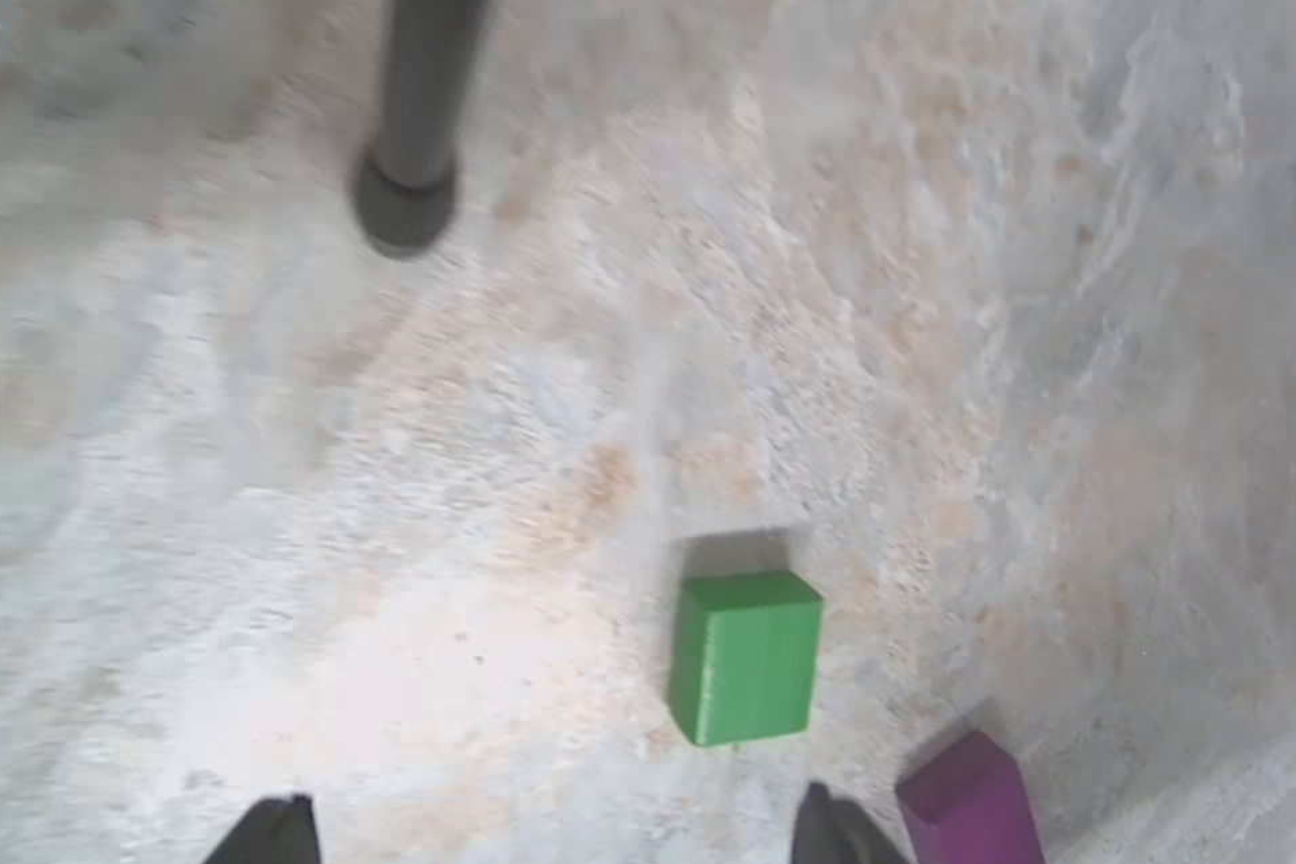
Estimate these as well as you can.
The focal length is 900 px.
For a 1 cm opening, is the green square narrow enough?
no
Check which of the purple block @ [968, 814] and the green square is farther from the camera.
the purple block
